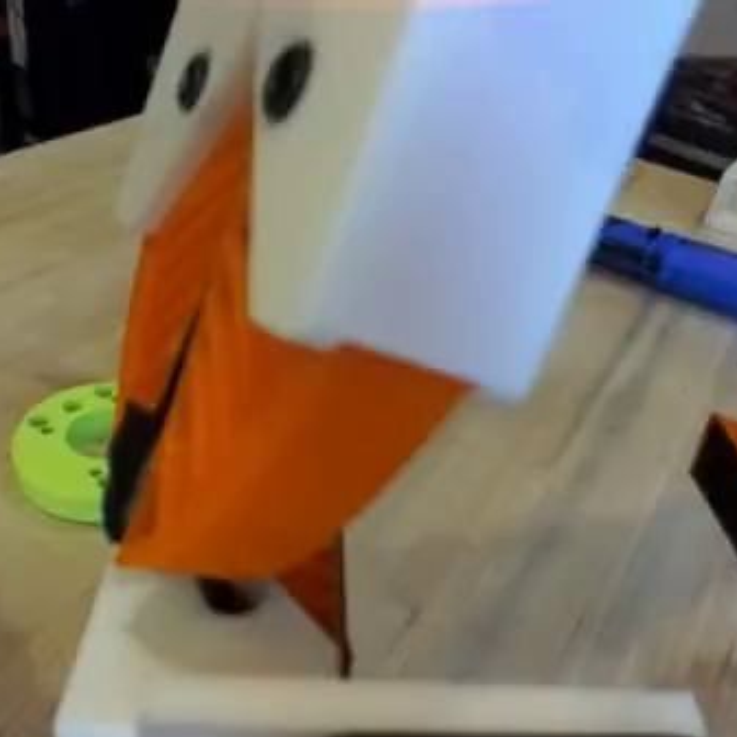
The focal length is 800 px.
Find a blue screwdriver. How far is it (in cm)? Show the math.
Pixel: (727, 281)
Edges: (705, 305), (726, 250)
Size in the image = sqrt((726 - 705)**2 + (305 - 250)**2) = 59 px
Real size ~ 4.4 cm
Distance from the camera = focal length * real size / size in the image = 800 * 4.4 / 59 = 59.7 cm
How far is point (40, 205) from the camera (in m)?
0.62
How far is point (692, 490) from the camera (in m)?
0.45
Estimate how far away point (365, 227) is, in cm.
8.8
